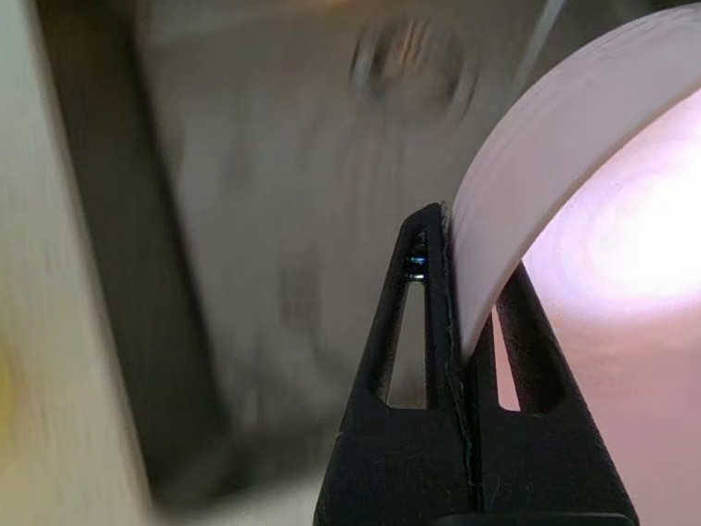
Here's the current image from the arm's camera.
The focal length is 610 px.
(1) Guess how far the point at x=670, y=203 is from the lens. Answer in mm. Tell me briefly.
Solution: In this image, the depth of the point at x=670, y=203 is roughly 151 mm.
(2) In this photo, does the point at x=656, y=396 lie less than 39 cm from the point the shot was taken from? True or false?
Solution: True
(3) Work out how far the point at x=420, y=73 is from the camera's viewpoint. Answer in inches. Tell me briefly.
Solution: Relative to the camera, the point at x=420, y=73 sits at a depth of 20.6 in.
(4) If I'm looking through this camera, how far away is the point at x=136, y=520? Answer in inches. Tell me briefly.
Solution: From where the picture was taken, the point at x=136, y=520 is about 11.1 in away.
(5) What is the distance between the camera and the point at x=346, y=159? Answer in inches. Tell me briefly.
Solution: From the lens, the point at x=346, y=159 is about 20.0 in away.
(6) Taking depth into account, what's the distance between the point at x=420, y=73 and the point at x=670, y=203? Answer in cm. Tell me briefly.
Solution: distance from the point at x=420, y=73 to the point at x=670, y=203 is roughly 40.3 cm
